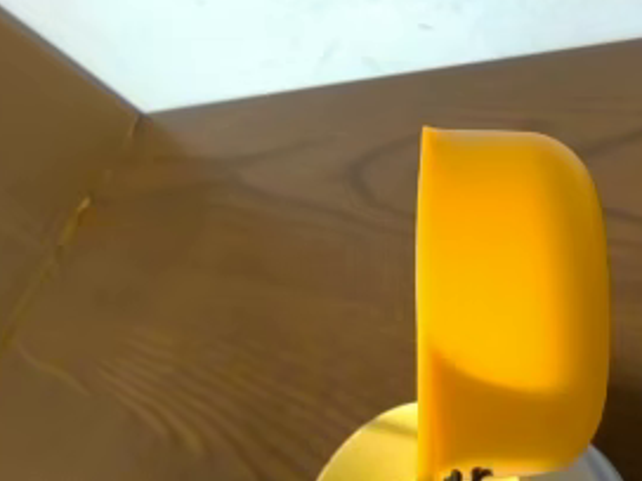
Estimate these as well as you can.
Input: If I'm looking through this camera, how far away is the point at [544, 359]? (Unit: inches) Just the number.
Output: 3.8
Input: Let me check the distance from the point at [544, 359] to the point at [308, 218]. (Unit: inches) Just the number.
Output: 21.7
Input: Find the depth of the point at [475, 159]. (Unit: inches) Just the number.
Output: 4.3
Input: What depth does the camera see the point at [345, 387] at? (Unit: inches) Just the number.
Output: 19.7
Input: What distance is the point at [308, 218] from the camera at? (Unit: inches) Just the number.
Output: 25.4
